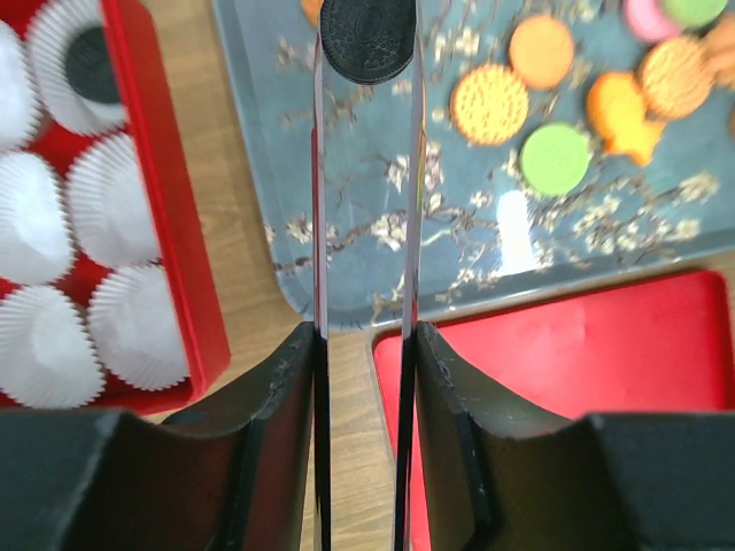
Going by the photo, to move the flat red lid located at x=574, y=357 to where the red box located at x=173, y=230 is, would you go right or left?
Left
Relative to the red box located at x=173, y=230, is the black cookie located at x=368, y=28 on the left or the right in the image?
Right
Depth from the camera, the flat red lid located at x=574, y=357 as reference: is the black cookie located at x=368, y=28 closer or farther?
Closer
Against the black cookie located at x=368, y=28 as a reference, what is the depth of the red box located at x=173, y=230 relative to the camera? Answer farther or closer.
Farther
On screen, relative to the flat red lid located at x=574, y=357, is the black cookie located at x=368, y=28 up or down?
Up
